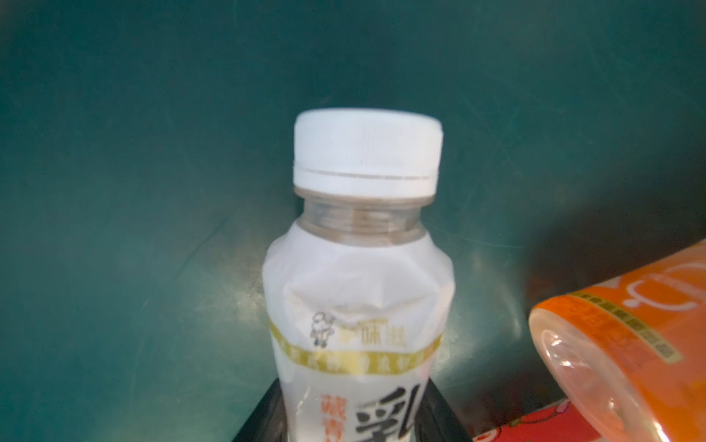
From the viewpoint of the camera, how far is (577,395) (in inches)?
4.07

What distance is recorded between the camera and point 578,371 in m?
0.101

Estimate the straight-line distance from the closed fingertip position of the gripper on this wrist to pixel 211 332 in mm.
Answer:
70

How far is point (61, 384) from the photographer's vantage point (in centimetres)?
12.5

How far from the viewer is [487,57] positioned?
0.084 m

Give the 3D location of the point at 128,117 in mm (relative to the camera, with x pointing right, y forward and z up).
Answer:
(-75, 84, 39)

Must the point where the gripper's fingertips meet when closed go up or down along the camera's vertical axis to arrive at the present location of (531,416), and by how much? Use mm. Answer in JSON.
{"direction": "down", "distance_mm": 52}

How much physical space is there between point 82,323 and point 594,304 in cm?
21.9

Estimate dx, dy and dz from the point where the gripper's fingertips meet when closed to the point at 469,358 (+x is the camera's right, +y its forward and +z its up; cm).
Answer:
(6.6, 4.0, -0.9)

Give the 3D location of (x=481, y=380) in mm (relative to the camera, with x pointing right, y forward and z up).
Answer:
(76, 141, -75)

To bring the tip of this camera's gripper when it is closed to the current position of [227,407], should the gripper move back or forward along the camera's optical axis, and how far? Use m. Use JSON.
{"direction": "forward", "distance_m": 0.043}

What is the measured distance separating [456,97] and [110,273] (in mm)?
152

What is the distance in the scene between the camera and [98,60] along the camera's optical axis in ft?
0.256

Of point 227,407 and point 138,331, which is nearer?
point 138,331

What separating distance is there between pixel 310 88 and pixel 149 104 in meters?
0.054

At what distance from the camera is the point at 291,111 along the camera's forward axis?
3.39 inches

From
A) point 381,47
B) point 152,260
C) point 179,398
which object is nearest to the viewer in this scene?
point 381,47

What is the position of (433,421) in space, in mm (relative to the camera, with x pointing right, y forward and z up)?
(23, 67, -46)

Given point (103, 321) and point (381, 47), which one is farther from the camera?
point (103, 321)

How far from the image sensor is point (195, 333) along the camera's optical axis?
0.118m

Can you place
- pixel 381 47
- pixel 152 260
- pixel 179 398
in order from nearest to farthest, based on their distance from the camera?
pixel 381 47
pixel 152 260
pixel 179 398

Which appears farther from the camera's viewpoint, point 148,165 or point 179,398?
point 179,398

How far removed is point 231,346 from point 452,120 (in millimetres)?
135

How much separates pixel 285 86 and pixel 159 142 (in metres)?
0.049

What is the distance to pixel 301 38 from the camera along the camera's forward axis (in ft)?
0.259

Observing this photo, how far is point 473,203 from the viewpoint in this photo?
10.2cm
